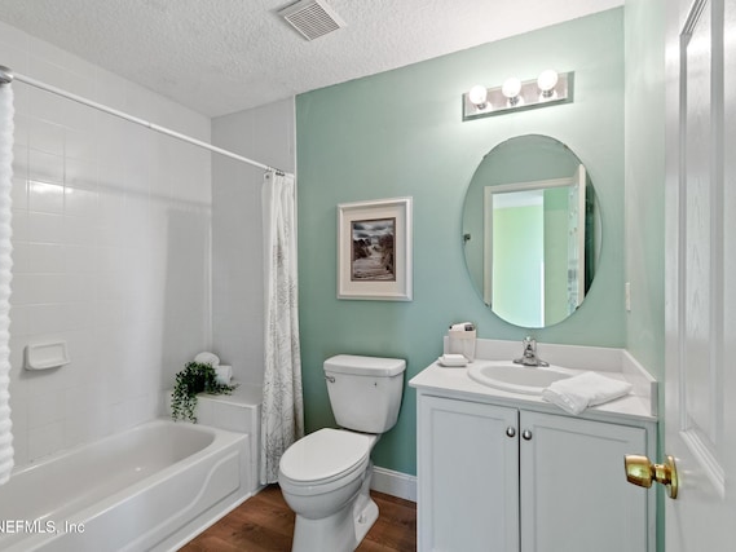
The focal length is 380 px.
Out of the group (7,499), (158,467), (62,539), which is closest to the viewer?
(62,539)

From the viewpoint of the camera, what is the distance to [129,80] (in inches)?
90.2

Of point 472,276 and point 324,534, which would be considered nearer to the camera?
point 324,534

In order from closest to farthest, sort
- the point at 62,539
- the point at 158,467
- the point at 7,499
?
the point at 62,539, the point at 7,499, the point at 158,467

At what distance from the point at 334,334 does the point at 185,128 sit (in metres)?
1.79

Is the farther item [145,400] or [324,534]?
[145,400]

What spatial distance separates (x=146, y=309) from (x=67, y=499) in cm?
106

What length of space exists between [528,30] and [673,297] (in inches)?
69.4

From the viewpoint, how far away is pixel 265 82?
232cm

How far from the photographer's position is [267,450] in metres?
2.19

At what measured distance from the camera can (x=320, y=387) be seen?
7.99 feet

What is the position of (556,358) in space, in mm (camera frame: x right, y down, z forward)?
(884, 389, 1814)

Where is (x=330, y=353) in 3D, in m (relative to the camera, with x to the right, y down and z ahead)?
(-0.24, 0.49, 2.39)

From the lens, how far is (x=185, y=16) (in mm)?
1729

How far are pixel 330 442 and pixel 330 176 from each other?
1.54 meters

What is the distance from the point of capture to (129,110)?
230 cm

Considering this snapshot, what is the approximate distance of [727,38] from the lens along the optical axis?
1.42ft

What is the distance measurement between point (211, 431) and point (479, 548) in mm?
1582

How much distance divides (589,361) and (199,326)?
7.93ft

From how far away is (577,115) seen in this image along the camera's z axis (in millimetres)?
1796

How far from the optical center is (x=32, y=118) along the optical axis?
5.98 feet

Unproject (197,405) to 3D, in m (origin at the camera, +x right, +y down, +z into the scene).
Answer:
(-1.09, 0.83, 2.38)

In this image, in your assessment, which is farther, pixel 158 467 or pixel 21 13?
pixel 158 467
